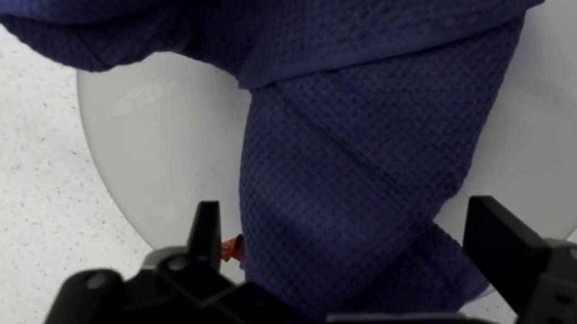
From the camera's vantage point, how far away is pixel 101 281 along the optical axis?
0.342ft

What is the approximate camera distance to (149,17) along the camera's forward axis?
0.546 feet

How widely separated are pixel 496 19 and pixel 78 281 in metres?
0.15

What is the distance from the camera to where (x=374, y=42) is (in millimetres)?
161

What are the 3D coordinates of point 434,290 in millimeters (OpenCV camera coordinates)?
(52, 46, 168)

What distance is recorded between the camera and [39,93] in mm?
269

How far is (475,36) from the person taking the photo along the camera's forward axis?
15.9cm

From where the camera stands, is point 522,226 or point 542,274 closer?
point 542,274

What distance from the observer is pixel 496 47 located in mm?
161

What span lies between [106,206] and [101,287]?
0.712 ft

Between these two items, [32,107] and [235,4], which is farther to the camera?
[32,107]

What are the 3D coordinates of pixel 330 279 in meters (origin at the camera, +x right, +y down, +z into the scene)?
(0.015, 0.042, 0.164)

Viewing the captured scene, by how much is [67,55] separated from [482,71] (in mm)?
140

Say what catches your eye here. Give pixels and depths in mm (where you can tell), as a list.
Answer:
- bowl (152, 140)
- towel (346, 152): 166 mm

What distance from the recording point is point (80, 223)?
313mm

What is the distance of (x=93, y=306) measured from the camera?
0.314ft

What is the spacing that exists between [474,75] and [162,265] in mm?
119

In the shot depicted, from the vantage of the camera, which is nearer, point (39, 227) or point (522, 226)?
point (522, 226)
